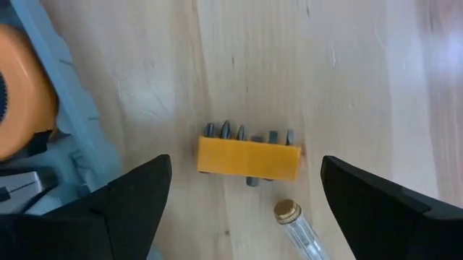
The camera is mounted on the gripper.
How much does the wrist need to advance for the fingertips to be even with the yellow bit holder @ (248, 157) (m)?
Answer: 0.005m.
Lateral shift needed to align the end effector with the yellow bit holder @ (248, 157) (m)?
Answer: 0.002m left.
